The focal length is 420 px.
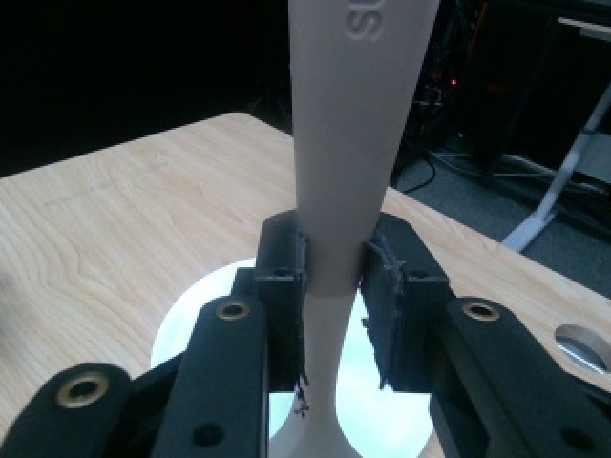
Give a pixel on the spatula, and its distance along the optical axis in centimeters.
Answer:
(359,115), 6.9 centimeters

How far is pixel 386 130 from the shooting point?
7.1 cm

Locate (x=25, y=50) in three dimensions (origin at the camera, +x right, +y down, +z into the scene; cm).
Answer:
(-77.0, -49.1, 110.6)

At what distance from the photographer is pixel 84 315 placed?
324 mm

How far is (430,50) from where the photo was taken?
179.2cm

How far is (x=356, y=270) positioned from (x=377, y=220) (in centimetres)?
1.3

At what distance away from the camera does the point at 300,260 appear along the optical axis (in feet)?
0.269

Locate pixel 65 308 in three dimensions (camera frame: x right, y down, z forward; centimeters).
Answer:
(-19.3, 6.4, 32.7)

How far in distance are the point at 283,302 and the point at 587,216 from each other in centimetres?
194.1

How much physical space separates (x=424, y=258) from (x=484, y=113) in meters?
1.942

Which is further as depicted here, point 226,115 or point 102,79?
point 102,79

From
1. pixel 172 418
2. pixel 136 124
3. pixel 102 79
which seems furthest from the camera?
pixel 136 124

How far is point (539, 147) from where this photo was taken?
6.226ft

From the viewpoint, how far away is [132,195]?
0.458 meters

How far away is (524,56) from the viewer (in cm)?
152.4

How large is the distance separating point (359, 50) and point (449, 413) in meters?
0.061

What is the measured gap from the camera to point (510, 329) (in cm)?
6.6

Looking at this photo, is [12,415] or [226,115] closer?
[12,415]
